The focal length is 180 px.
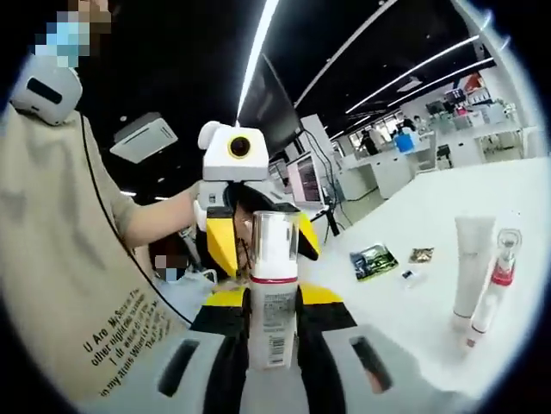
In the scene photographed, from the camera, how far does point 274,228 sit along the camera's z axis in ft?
0.345

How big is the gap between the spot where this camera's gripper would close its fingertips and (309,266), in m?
0.516

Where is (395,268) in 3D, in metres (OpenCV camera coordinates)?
(0.307, 0.155, 0.362)

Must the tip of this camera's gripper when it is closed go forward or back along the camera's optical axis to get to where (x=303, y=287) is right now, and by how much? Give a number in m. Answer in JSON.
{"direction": "back", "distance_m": 0.025}

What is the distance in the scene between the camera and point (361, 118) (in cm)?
484.7

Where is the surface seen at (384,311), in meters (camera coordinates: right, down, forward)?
(0.218, 0.206, 0.263)

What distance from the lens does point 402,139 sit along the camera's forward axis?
2.227m

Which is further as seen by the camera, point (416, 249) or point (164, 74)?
point (164, 74)

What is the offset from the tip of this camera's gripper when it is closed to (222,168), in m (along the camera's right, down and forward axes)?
(-0.068, -0.098, 0.065)

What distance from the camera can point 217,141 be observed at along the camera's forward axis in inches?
7.28

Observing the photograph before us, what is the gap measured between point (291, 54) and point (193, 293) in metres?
3.190

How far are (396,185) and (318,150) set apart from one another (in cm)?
246.5

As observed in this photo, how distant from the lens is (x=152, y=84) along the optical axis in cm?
148.0

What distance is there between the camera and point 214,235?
0.122 meters

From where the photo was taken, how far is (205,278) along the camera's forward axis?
2.796 ft

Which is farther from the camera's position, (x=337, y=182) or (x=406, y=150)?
(x=337, y=182)

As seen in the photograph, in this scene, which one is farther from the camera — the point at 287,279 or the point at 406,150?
the point at 406,150

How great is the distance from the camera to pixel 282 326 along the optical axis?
0.323 ft

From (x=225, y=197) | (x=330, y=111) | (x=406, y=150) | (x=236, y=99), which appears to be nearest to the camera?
(x=225, y=197)

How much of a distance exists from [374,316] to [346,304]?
8.4 centimetres

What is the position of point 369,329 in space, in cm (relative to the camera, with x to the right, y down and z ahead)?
(4.0, 5.1, 5.5)

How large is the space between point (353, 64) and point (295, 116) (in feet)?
12.132

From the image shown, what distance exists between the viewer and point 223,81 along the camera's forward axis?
2.089 meters

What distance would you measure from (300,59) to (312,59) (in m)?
0.235

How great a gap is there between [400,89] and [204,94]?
5.533 m

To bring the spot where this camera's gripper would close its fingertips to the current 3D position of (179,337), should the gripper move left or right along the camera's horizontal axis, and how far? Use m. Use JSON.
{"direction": "left", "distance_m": 0.049}

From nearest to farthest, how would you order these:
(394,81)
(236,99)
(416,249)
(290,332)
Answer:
(290,332) < (416,249) < (236,99) < (394,81)
